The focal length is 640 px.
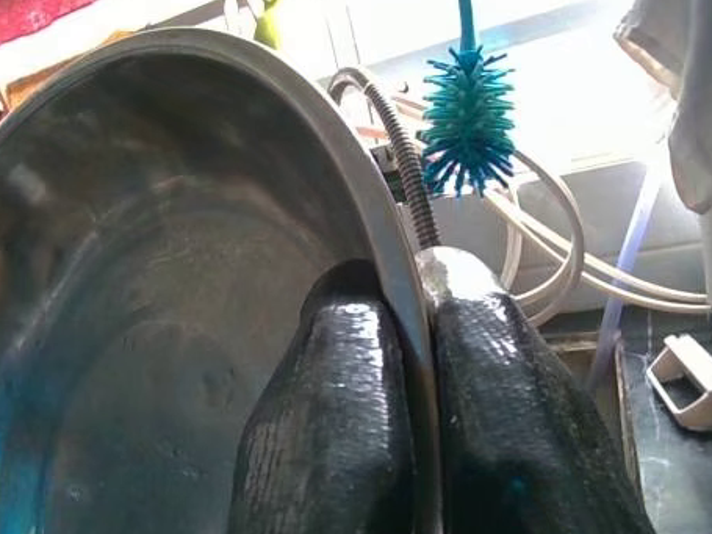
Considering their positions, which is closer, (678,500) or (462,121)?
(678,500)

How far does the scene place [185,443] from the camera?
15.3 centimetres

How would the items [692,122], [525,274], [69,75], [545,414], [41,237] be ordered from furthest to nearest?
[525,274], [692,122], [41,237], [69,75], [545,414]

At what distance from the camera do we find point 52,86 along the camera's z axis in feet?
0.484

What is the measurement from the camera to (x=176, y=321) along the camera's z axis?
0.162 meters

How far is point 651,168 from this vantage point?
1.554 ft

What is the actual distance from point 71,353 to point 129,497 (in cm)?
4.6

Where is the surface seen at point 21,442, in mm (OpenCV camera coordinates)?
(-96, 50, 178)

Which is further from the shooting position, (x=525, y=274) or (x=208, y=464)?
(x=525, y=274)

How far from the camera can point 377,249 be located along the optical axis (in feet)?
0.270

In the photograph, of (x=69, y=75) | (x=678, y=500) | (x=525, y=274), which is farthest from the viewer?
(x=525, y=274)

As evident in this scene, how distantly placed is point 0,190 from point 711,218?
14.54 inches

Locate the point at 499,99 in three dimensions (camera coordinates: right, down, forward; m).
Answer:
(0.085, -0.099, 0.373)

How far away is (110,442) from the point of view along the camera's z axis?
167 mm

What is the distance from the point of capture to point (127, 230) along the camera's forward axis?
0.567 feet

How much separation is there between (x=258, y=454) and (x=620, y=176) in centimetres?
49.7

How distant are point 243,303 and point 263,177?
30 mm

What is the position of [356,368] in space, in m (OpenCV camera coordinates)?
(0.000, 0.011, 0.065)

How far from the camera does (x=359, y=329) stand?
0.230 feet

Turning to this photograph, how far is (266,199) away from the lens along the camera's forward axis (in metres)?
0.144

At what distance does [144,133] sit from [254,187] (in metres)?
0.032

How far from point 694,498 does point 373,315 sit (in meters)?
0.271

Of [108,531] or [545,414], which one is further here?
[108,531]
